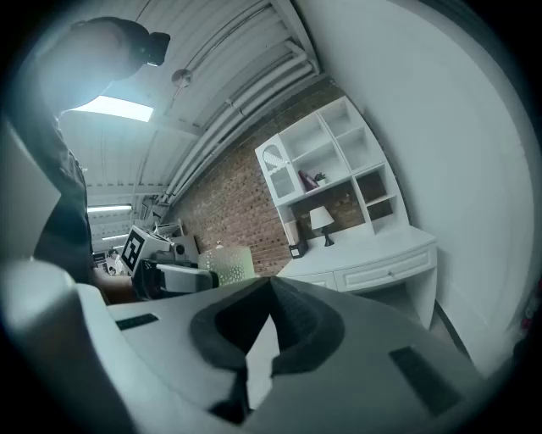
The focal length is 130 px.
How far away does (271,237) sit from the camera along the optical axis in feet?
5.29

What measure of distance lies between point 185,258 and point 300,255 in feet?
3.25

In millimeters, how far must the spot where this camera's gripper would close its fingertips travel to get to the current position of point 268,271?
1744

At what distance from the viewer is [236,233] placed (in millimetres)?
1910

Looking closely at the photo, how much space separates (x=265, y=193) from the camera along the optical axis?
1590 millimetres

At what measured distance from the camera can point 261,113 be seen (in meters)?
1.44

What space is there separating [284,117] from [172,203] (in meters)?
3.50

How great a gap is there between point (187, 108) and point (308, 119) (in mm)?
1571

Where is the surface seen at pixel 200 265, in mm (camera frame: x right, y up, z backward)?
(-86, -61, -138)

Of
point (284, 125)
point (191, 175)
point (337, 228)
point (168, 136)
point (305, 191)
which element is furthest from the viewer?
point (191, 175)

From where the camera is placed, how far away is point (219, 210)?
205.3cm

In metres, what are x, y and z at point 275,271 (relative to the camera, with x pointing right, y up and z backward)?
(0.058, -0.753, -1.629)

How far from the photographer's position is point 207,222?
2276mm

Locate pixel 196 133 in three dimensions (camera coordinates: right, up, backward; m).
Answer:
(-1.097, 1.196, -1.520)

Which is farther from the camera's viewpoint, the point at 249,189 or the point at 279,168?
the point at 249,189

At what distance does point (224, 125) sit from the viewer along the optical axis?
1454 millimetres

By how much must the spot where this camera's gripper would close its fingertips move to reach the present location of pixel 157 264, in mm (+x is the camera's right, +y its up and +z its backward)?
(-146, -13, -25)

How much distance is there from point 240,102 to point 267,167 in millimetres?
854

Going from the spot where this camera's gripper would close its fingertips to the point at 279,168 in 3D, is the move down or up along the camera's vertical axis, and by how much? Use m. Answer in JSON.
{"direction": "up", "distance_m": 0.481}

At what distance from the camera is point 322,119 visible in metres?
0.89

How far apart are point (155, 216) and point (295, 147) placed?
379.7cm

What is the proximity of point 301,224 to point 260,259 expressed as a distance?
832mm

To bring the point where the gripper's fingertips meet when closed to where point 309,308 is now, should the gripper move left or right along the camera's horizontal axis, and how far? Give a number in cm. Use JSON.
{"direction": "right", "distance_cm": 2.7}

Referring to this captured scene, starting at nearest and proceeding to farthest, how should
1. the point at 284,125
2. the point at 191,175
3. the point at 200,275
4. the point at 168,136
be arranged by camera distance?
the point at 200,275 → the point at 284,125 → the point at 168,136 → the point at 191,175

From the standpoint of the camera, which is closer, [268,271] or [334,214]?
[334,214]

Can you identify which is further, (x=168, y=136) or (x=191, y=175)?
(x=191, y=175)

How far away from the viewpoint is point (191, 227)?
8.598ft
